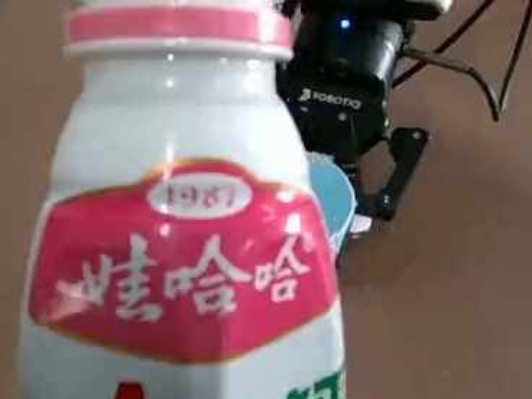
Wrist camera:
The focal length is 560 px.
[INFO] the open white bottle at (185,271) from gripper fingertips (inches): 3.4
